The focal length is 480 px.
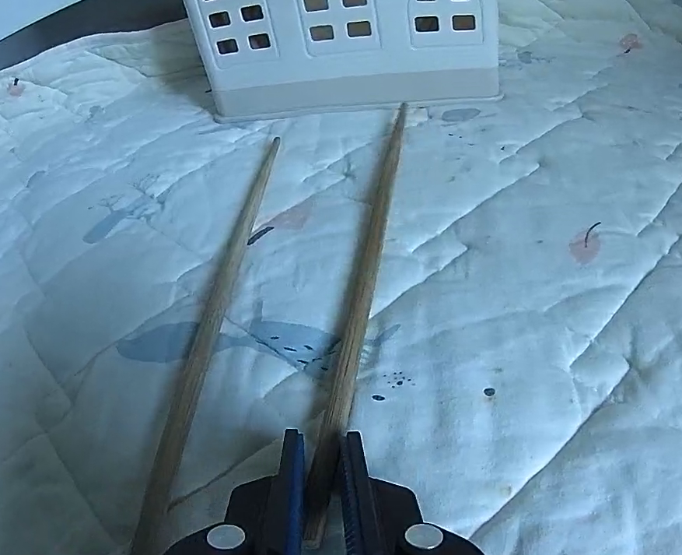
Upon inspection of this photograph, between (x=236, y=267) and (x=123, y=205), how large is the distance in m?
0.10

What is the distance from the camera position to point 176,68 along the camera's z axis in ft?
1.33

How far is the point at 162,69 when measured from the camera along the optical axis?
40.6cm

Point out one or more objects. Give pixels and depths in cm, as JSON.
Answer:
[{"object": "quilted mat", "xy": [627, 279], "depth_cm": 15.4}, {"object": "white holder", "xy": [341, 5], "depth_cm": 24.5}]

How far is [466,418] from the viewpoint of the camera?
0.13 metres

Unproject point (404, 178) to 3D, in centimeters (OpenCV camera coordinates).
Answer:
(3.0, -4.6, 21.9)

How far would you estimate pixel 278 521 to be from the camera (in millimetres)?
80

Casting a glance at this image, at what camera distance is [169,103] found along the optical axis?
36.6 centimetres

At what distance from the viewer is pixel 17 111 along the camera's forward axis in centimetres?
42.2

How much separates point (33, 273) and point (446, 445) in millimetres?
218

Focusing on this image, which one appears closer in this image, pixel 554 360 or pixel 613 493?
pixel 613 493

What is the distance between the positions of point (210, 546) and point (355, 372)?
80 millimetres

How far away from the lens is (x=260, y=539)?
7.6 cm

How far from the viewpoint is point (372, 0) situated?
24.1 centimetres

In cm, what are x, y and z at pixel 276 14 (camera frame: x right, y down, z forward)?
(-3.6, -15.7, 25.2)

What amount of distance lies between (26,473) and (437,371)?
143 millimetres

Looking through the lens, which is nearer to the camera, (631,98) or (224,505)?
(224,505)

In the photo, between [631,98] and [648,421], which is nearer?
[648,421]
